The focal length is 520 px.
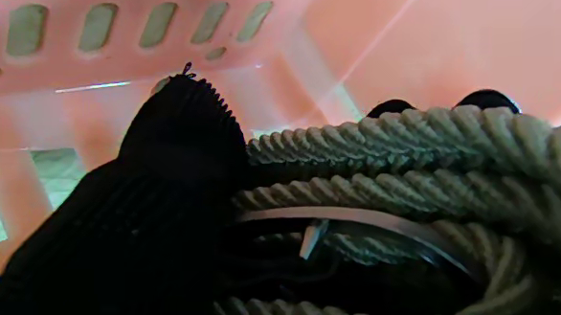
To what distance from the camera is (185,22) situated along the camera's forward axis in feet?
0.494

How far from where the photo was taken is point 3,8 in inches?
4.83

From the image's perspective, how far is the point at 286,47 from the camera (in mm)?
174

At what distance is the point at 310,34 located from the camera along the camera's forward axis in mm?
169

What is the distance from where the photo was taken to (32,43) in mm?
135

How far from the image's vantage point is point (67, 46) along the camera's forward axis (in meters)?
0.140

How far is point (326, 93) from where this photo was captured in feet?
0.552

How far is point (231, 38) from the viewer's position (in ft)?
0.542

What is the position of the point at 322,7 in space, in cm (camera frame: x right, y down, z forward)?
(1.4, -4.6, 16.3)

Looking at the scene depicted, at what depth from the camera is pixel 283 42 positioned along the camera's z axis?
174 mm
